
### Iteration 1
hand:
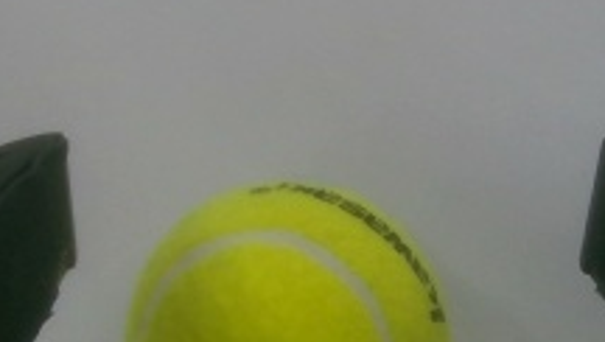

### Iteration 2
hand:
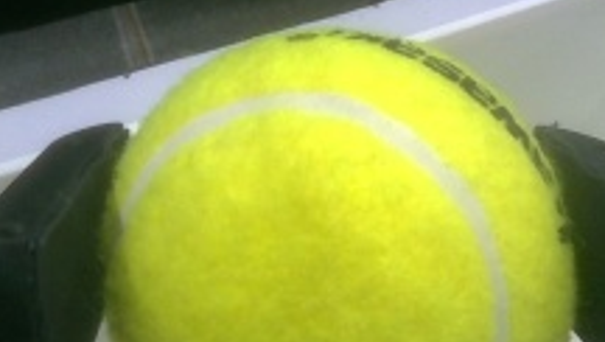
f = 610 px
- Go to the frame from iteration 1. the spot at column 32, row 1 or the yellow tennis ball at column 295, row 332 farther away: The spot at column 32, row 1
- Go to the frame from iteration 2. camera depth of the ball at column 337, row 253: 0.07m
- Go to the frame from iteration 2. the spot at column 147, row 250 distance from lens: 0.07m
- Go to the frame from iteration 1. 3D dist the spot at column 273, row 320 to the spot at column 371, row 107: 0.13m
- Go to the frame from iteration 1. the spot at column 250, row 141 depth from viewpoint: 0.21m
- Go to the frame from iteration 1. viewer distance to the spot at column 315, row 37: 0.24m
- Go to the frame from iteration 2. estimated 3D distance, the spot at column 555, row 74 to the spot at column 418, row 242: 0.12m
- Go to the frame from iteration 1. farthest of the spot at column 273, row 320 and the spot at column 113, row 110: The spot at column 113, row 110
